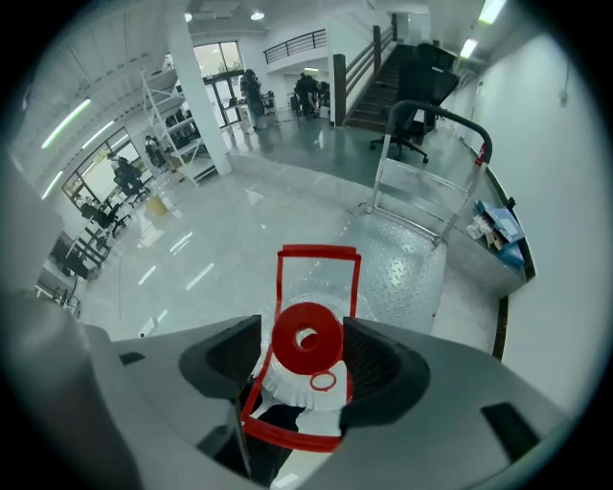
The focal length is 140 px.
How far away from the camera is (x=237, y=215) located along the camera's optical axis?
4.291 feet

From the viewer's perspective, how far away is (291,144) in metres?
1.609

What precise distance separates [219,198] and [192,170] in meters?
1.341

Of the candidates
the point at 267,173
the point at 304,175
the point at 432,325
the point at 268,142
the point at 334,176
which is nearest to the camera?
the point at 432,325

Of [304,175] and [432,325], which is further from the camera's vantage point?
[304,175]

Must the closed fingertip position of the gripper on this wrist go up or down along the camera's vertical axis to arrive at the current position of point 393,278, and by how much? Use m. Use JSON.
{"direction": "down", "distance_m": 0.094}

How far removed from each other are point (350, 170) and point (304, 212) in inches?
20.09

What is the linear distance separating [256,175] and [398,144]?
1.693 metres

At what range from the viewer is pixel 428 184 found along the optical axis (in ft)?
1.786

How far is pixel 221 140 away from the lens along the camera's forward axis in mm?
1654

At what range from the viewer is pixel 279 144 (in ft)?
5.400

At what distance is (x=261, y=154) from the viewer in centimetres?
150.2

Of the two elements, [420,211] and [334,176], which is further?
[334,176]

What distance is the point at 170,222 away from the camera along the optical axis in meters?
1.454

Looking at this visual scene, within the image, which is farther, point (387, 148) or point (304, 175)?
point (304, 175)

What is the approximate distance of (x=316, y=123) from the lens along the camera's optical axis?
2346 mm

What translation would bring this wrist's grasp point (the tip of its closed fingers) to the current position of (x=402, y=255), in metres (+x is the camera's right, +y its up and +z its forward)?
(0.519, 0.015, 0.575)

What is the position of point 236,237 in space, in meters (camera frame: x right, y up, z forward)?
(-0.577, 0.084, 1.138)

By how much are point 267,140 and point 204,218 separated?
1.532 metres

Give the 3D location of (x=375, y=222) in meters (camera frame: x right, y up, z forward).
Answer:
(0.432, 0.156, 0.833)

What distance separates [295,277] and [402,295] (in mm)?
587

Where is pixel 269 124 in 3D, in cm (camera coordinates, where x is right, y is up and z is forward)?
(-86.2, 296.4, 282.2)

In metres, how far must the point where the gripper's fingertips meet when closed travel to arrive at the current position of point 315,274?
0.597

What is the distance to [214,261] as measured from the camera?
1.020 metres

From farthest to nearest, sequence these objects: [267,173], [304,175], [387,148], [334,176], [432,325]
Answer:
[267,173] → [304,175] → [334,176] → [387,148] → [432,325]

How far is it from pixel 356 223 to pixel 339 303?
493 millimetres

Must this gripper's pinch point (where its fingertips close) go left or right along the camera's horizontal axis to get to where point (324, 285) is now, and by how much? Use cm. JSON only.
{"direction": "right", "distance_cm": 9.3}
